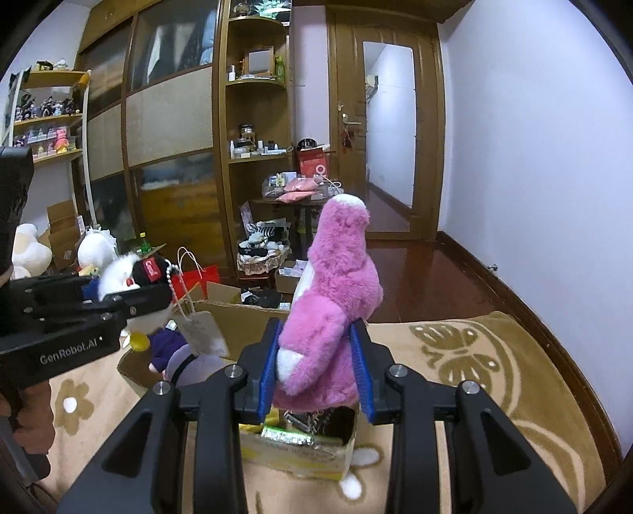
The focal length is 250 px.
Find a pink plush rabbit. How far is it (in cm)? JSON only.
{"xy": [332, 301], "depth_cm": 10.8}
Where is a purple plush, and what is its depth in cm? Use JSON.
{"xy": [186, 356], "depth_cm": 20.3}
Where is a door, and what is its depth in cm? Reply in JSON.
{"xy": [388, 131], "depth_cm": 161.4}
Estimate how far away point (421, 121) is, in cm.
151.7
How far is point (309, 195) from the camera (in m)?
1.067
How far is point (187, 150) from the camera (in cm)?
108.9
